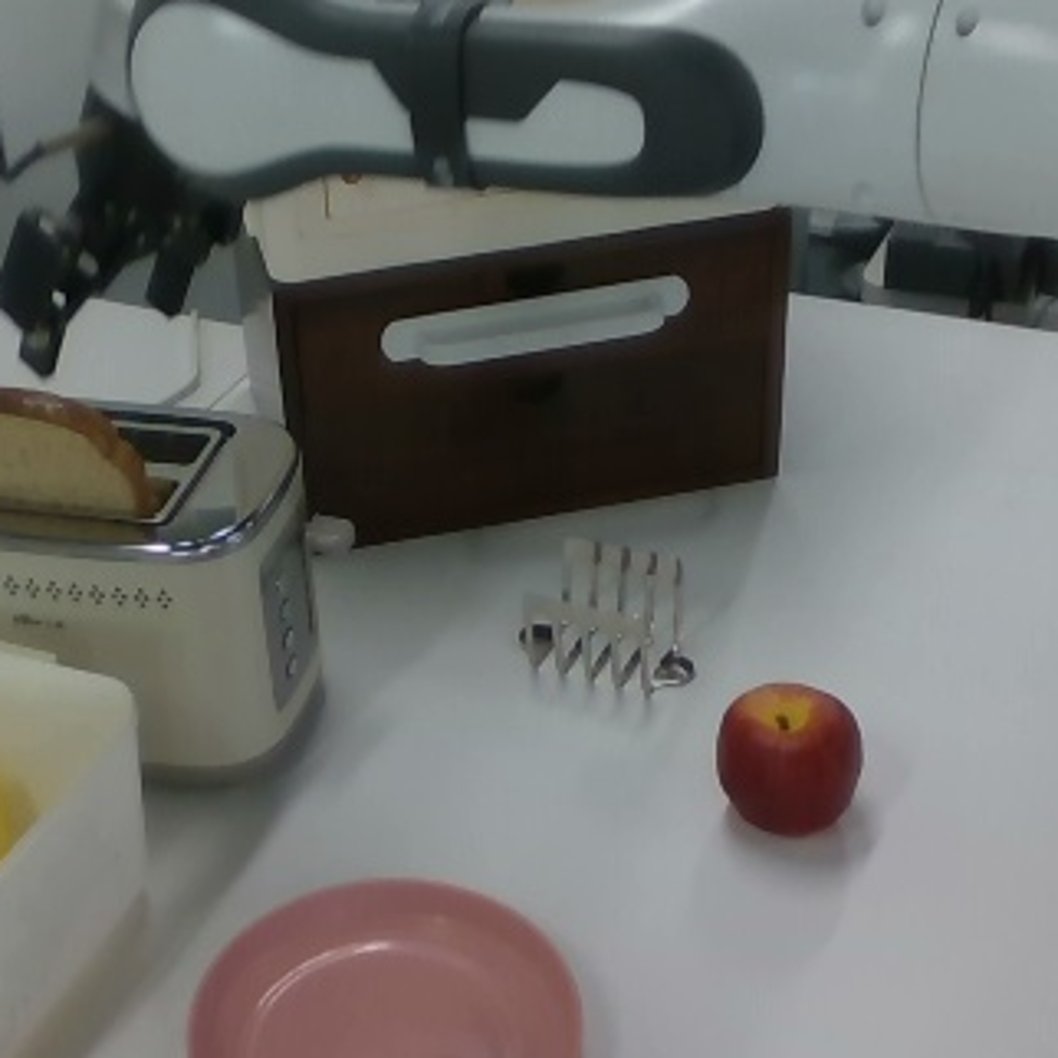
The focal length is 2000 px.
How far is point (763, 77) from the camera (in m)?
0.669
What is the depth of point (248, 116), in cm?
74.7
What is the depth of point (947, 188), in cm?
66.7
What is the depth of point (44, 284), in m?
0.954
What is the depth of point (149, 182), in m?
0.936
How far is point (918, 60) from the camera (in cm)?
65.2
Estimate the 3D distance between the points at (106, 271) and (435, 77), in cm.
30.9
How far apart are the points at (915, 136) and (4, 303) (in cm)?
47.3
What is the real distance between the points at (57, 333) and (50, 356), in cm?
1.7
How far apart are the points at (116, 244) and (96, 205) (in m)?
0.030
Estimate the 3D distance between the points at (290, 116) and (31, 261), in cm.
25.5
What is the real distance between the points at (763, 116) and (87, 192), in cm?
38.4
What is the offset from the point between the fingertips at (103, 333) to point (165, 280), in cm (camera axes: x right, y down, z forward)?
3.2, -2.9, 1.5
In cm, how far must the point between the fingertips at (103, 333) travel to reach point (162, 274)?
4.7
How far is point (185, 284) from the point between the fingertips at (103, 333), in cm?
5.1
